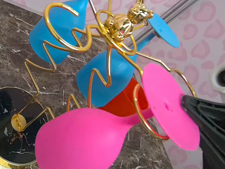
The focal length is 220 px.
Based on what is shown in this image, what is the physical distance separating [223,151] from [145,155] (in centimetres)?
51.6

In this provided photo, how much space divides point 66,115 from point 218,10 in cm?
78.4

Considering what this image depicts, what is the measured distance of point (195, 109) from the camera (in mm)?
244

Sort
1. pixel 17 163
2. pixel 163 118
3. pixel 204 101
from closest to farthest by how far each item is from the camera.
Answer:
pixel 163 118 → pixel 204 101 → pixel 17 163

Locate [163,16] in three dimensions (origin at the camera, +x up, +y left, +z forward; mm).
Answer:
(264, -191, 965)

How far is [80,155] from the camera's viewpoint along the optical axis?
0.816 feet

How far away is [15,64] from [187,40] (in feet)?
2.221

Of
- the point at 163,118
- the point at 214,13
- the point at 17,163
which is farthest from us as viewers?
the point at 214,13

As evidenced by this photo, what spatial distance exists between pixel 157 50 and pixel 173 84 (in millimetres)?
779

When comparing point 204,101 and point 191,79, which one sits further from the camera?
point 191,79

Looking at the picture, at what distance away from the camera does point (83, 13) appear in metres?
0.362

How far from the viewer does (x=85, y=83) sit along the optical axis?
1.357 ft

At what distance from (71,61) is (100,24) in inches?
17.52

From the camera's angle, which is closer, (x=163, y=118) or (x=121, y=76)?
(x=163, y=118)

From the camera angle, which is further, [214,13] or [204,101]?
[214,13]

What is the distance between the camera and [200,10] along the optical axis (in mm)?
917

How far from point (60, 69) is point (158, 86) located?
44.8cm

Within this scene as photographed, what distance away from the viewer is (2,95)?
0.416 meters

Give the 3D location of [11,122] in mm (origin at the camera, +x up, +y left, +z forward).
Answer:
(-72, 200, 407)

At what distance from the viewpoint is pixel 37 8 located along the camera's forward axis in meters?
0.684

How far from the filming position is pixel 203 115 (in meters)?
0.242

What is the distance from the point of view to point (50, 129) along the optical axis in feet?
0.904

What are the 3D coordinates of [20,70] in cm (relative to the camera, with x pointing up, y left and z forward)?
(3.1, 22.9, 50.6)
